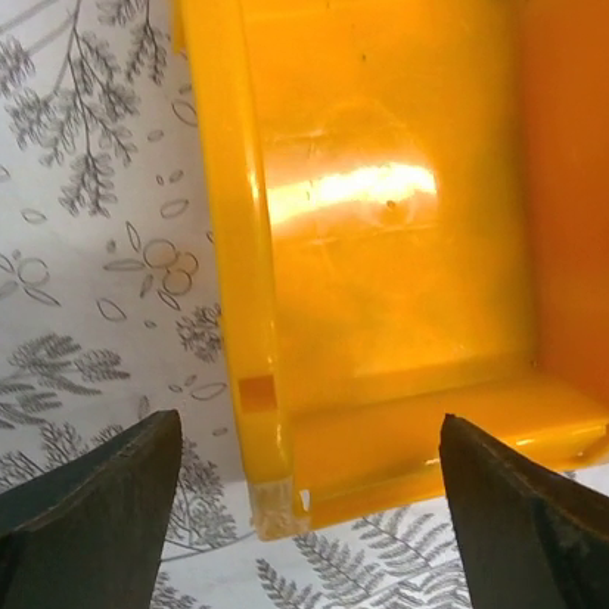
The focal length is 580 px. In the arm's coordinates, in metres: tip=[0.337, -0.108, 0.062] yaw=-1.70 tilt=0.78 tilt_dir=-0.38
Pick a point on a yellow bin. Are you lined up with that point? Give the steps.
Yellow bin: at (446, 221)
Going straight down, the gripper lands at: (282, 399)
Gap right in the image ≈ 0.054 m
Gap up in the image ≈ 0.057 m
Image right, in the arm's axes = (cos(yaw), sin(yaw)) = (cos(-1.70), sin(-1.70)) = (-0.129, -0.992)
Image up, in the arm's axes = (-sin(yaw), cos(yaw)) = (0.992, -0.129)
Move = gap right × image right + gap up × image up = 0.054 × (-0.129, -0.992) + 0.057 × (0.992, -0.129) = (0.050, -0.061) m
New position = tip + move = (0.337, -0.108) + (0.050, -0.061) = (0.387, -0.169) m
Distance to move = √(0.050² + (-0.061)²) = 0.079 m
Lined up (within 0.02 m)? 0.079 ≥ 0.02, so no
